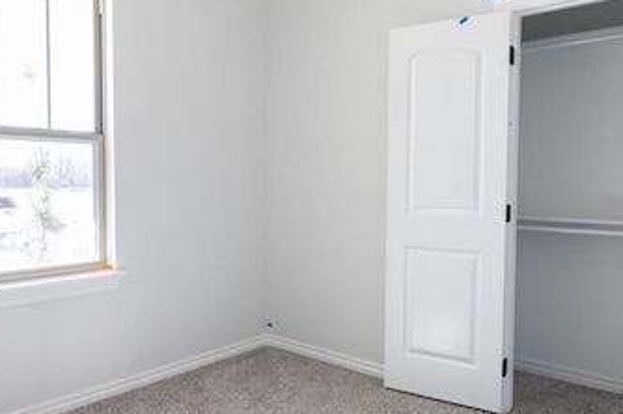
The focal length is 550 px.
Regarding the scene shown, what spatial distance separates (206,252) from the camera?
12.3 feet

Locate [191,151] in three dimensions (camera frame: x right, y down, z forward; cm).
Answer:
(-82, -37, 359)

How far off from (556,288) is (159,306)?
2.58 m

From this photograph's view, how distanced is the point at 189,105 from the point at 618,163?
2.69 meters

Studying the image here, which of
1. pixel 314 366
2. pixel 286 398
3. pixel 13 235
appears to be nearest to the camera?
pixel 13 235

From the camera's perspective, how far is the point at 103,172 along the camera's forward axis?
10.2 ft

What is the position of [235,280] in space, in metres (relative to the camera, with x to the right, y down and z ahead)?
(-0.57, 0.54, 4.00)

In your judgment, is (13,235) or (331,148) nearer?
(13,235)

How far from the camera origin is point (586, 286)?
3725 mm

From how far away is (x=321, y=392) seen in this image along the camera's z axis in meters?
3.33

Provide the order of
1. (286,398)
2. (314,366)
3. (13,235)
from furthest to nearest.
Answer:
(314,366) → (286,398) → (13,235)

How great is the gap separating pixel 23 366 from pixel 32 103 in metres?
1.39

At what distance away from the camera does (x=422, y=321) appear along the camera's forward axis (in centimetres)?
331

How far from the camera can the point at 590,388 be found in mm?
3613

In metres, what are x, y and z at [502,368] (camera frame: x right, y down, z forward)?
(0.99, 0.86, 3.10)

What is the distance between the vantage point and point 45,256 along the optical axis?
9.36 feet

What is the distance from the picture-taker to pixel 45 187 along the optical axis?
112 inches

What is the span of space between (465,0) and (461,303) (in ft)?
5.67

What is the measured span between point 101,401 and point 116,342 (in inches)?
13.4

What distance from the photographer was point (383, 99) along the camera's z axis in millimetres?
3638

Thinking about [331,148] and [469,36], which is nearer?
[469,36]

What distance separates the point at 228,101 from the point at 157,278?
135 centimetres

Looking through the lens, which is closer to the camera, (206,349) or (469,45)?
(469,45)
